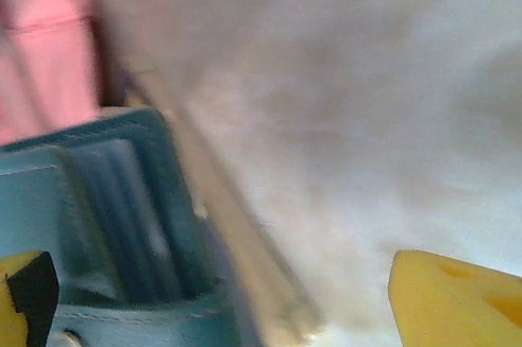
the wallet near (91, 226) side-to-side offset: left 1.1 inches
